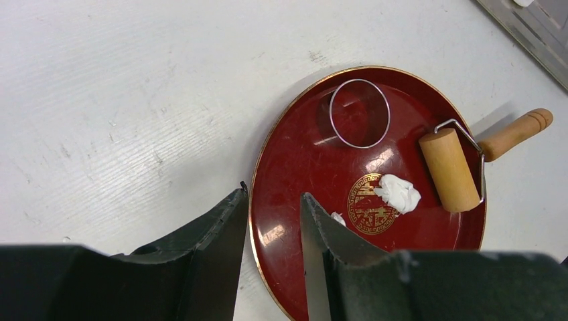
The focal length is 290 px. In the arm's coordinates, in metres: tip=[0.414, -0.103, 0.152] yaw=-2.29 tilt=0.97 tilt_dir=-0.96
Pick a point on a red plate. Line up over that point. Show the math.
Red plate: at (306, 164)
Spot straight below the gripper: (230, 186)
Error right in the image ≈ 0.079 m
Error up in the image ≈ 0.024 m
Image right, in the arm's axes = (cos(yaw), sin(yaw)) = (cos(-2.29), sin(-2.29)) = (-0.659, -0.752)
Image up, in the arm's axes = (-sin(yaw), cos(yaw)) = (0.752, -0.659)
Move = error right × image right + error up × image up = 0.079 × (-0.659, -0.752) + 0.024 × (0.752, -0.659) = (-0.034, -0.075) m
New position = tip + move = (0.414, -0.103) + (-0.034, -0.075) = (0.380, -0.178) m
Length of the move = √((-0.034)² + (-0.075)²) = 0.082 m
Lined up already (within 0.02 m)? 0.082 ≥ 0.02, so no
